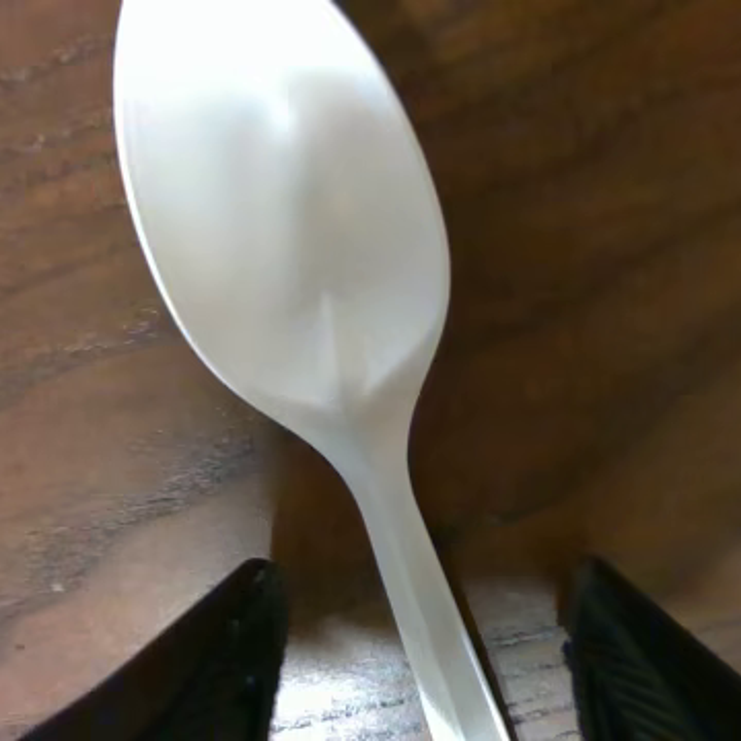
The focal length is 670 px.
Operator: How distant is the white spoon at [285, 206] from the gripper fingertips?
A. 2.8 cm B. 5.9 cm
Robot: B
